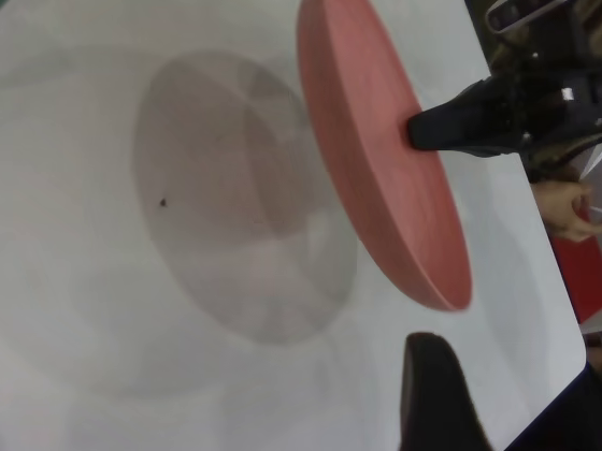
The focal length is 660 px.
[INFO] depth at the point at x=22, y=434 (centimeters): 25.0
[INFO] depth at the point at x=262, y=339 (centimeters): 33.6
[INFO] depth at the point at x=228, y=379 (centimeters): 31.8
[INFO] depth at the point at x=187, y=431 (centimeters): 29.8
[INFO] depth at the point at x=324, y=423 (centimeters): 34.5
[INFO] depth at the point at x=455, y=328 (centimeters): 45.9
